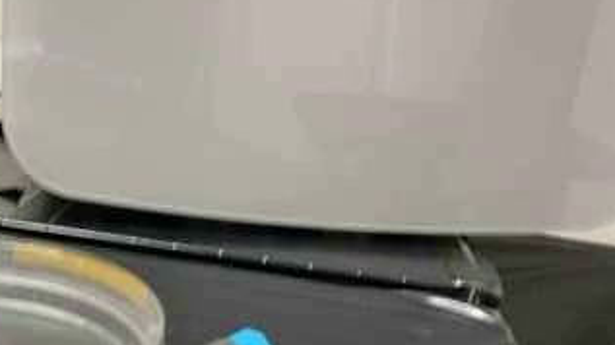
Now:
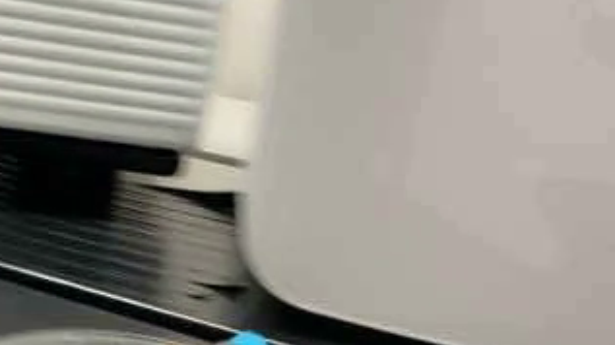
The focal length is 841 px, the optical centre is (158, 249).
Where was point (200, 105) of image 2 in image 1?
out of view
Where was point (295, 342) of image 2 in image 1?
[75, 227]
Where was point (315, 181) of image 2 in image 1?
[72, 76]
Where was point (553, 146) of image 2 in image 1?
[266, 25]
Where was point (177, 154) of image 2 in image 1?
out of view
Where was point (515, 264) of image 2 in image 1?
[250, 134]
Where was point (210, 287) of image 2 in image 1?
out of view
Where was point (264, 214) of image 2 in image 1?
[31, 112]
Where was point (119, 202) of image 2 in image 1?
out of view
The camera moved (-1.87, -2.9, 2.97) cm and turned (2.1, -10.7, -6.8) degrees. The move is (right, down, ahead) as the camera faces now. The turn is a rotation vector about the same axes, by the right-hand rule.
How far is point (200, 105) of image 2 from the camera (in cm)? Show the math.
Match in image 1: out of view, so can't triangulate
Estimated depth: about 38.5 cm
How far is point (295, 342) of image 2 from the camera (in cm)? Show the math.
Match in image 1: (75, 227)
Lens distortion: small
With the camera's turn undone = (75, 227) rotated by (-2.1, 10.7, 6.8) degrees = (234, 258)
Shift in y = 258 - 342 = -84 px
Pixels from centre = 258 - 249 = 9 px
Depth = (focal length * move down - pixels from centre * move ahead) / shift = (841 * (-2.9) - 9 * 2.97) / (-84) = (-2438.9 - 26.73) / (-84) = -2465.63 / (-84) = 29.4 cm
